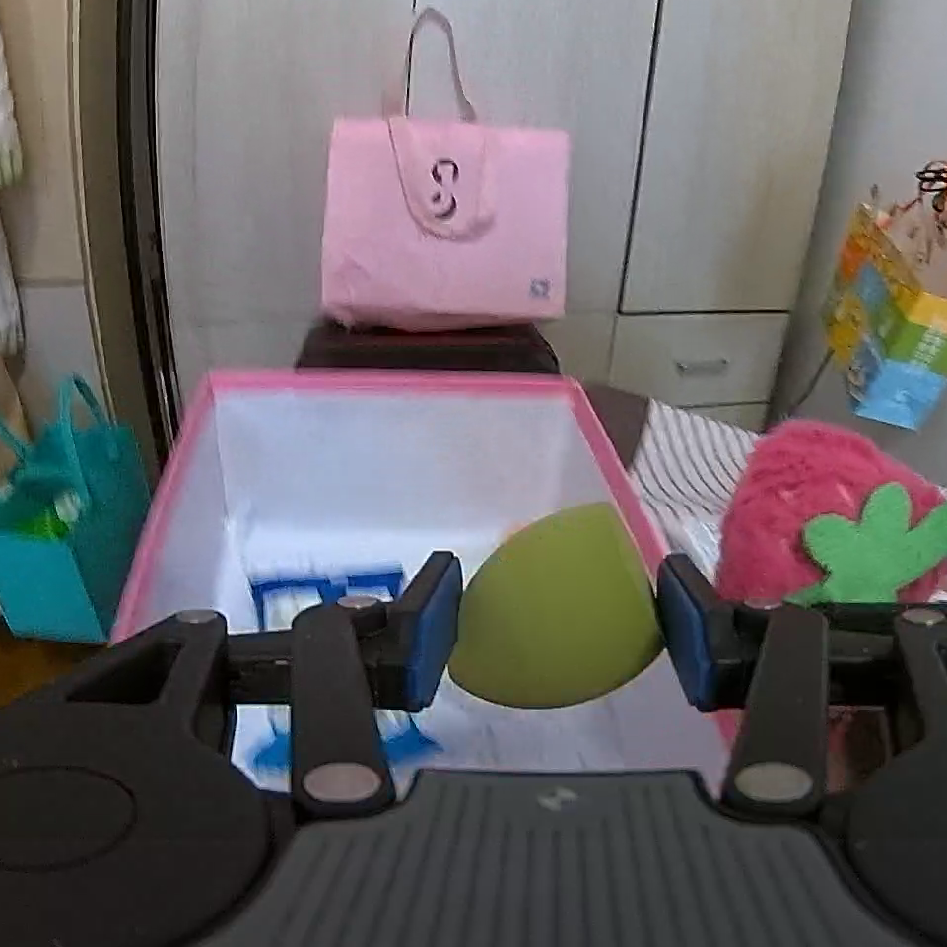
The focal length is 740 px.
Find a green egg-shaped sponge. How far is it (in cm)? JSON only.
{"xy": [554, 608], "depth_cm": 13.8}
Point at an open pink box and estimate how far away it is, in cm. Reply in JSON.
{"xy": [386, 381], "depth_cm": 37.9}
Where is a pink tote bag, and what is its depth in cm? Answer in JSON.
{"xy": [446, 225], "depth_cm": 90.8}
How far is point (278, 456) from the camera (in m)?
0.384
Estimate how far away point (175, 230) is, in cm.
91.6
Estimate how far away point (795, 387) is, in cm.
131.5
